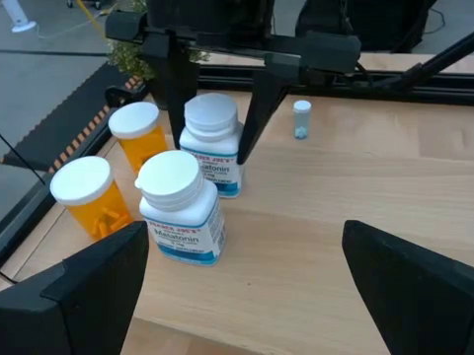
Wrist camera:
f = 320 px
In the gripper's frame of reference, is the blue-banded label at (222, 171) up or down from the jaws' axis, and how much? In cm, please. 2.7 cm down.
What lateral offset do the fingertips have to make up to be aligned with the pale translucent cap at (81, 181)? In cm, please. 10.8 cm to the left.
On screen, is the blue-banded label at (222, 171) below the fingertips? No.
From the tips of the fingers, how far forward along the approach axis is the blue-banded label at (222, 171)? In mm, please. 154 mm.
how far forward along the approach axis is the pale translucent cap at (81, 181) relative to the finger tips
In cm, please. 12.2 cm.
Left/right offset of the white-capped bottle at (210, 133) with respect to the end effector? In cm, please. 1.4 cm to the left.
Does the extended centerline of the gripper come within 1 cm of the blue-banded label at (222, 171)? No.
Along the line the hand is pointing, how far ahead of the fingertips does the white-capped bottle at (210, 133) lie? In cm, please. 14.0 cm.
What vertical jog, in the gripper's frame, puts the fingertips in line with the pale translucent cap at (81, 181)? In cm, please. 2.5 cm down.
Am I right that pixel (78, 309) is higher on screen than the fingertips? No.
